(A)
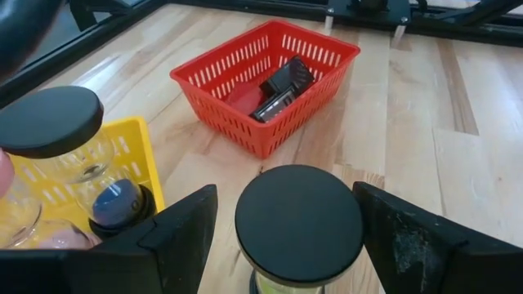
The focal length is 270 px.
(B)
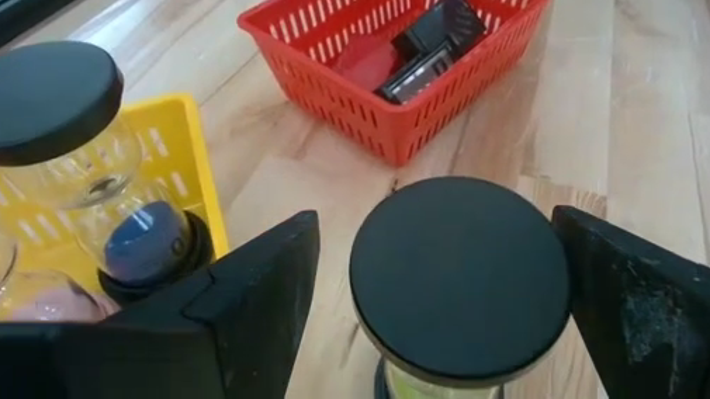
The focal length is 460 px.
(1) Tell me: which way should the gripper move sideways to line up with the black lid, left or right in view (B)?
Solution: left
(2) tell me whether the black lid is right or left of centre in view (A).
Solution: left
